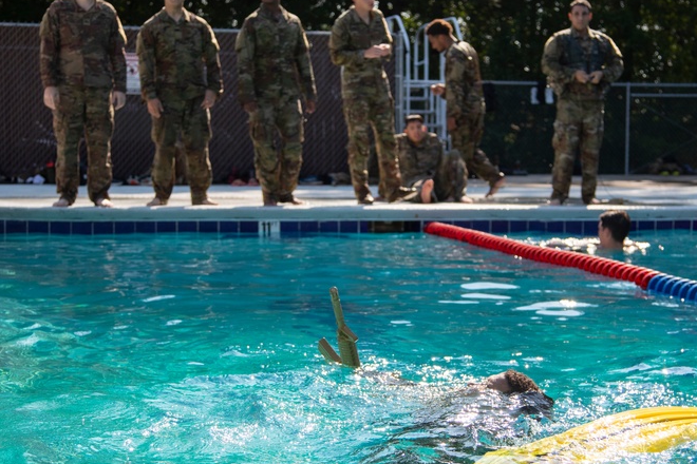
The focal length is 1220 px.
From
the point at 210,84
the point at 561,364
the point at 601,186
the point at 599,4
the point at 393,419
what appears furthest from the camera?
the point at 599,4

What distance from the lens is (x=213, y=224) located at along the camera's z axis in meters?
11.4

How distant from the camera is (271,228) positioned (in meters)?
11.6

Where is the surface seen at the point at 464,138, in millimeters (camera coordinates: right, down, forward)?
(1376, -1112, 14483)

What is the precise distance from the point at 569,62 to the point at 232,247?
4192mm

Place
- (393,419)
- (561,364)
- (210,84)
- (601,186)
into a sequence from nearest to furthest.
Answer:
(393,419) < (561,364) < (210,84) < (601,186)

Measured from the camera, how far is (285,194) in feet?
41.0

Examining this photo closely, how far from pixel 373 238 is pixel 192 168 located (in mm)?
2002

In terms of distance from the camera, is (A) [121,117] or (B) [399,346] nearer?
(B) [399,346]

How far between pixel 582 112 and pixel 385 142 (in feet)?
6.73

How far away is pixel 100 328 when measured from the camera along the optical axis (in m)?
6.79

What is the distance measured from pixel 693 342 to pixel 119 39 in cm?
648

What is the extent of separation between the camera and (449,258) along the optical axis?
388 inches

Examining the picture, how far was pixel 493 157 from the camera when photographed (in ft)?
69.8

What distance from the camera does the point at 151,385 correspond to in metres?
5.47

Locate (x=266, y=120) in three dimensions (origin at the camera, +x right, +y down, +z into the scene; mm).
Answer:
(-799, -1090, 11975)

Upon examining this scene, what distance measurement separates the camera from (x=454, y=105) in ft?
46.3

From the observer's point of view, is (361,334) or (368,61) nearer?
(361,334)

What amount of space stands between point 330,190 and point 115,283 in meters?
8.48

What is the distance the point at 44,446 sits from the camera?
4.41 meters

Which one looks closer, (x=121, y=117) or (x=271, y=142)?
(x=271, y=142)

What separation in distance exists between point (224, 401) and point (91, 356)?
1.12 metres

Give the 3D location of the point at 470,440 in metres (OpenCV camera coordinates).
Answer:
(0.44, 0.75, 4.38)
